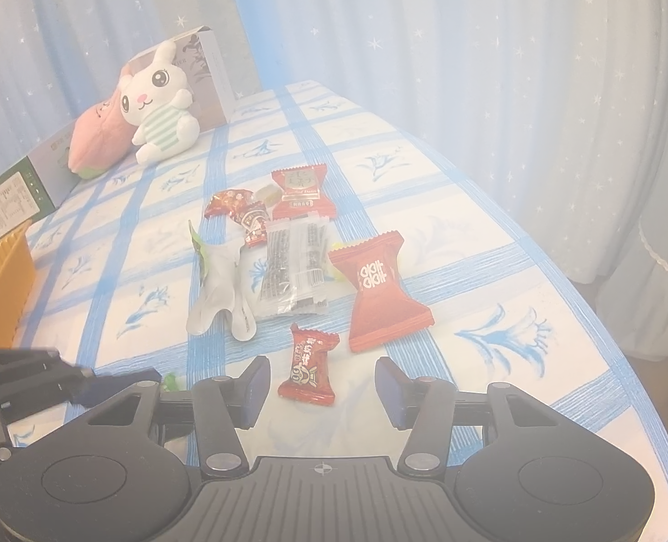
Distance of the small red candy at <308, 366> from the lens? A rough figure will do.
17 cm
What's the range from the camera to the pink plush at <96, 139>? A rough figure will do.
47 cm
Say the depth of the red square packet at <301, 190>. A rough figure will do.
27 cm
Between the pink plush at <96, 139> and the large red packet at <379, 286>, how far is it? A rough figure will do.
59 cm
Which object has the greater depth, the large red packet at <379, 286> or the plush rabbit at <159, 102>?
the plush rabbit
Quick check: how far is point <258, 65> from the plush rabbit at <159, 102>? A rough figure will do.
34 cm
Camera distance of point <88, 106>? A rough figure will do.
67 cm
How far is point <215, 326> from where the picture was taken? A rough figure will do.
22 cm
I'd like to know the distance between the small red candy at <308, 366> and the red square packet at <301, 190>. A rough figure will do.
16 cm
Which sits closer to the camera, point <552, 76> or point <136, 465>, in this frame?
point <136, 465>
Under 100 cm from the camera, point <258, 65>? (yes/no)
yes
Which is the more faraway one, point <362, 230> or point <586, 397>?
point <362, 230>
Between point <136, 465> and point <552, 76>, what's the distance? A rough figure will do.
102 cm
